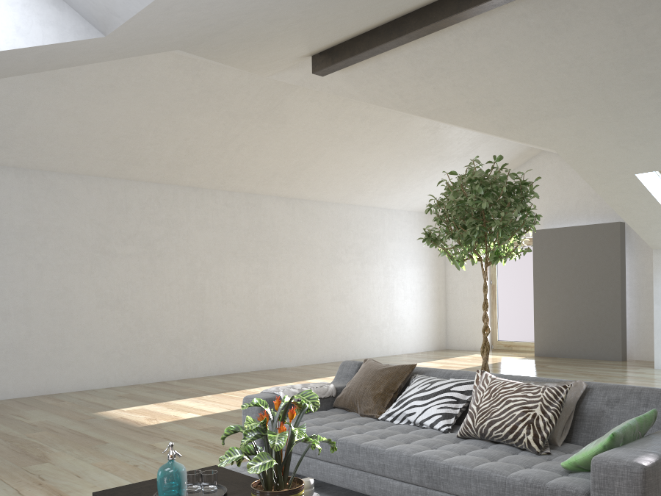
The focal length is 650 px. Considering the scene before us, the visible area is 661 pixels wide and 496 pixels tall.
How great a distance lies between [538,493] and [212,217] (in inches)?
316

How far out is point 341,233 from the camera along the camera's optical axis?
11550 millimetres

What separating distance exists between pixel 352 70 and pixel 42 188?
13.6ft

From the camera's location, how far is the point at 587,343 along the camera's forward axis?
10.5 m

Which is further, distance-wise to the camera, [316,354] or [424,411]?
[316,354]

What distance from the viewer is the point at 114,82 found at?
7259mm

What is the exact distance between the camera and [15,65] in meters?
3.53

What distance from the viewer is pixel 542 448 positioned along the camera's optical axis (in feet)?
9.34

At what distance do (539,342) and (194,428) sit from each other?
734 cm

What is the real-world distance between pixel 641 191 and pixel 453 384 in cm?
540

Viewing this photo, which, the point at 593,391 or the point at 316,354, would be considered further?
the point at 316,354

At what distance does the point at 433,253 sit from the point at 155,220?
19.5 ft

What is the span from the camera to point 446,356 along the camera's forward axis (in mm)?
11618

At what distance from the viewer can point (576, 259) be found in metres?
10.8

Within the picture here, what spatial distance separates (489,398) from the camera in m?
3.13

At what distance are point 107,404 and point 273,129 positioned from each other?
404 centimetres

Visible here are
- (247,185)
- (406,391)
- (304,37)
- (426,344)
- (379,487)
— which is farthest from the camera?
(426,344)

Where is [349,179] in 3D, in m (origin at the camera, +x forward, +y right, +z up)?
(10.80, 0.31, 1.11)

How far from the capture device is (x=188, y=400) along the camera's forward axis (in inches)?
289

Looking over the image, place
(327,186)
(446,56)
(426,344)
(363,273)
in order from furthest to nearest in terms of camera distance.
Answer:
1. (426,344)
2. (363,273)
3. (327,186)
4. (446,56)

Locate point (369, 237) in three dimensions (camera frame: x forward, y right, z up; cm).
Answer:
(1198, 72, 18)

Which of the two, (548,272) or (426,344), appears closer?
(548,272)

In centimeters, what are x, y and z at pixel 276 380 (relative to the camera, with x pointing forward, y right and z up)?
(895, -75, -183)
